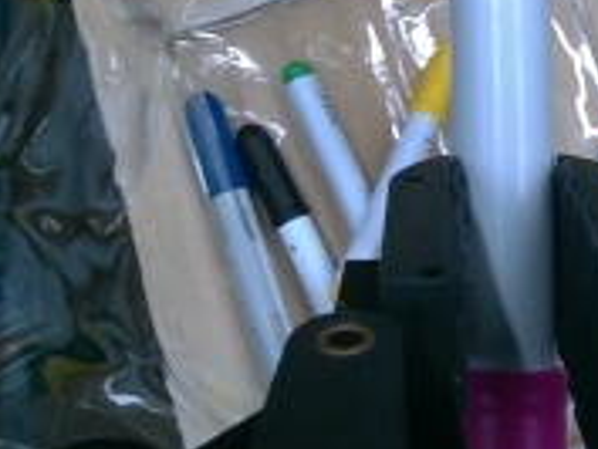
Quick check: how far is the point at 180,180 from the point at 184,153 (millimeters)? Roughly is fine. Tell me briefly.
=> Best guess: 12 millimetres.
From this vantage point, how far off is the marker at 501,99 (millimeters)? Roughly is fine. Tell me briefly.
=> 110 millimetres, roughly.
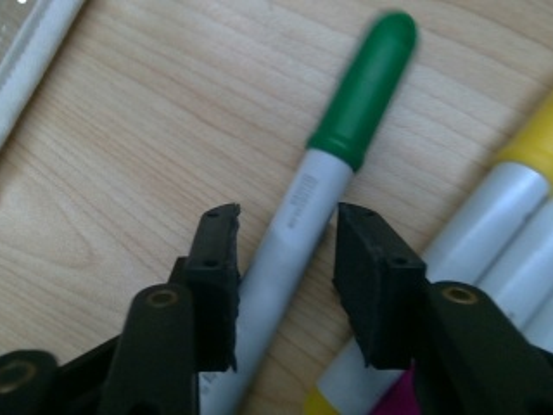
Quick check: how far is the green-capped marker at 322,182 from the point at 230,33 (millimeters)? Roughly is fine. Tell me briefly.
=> Best guess: 58 millimetres.
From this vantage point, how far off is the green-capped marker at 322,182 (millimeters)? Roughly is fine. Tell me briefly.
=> 104 millimetres, roughly.
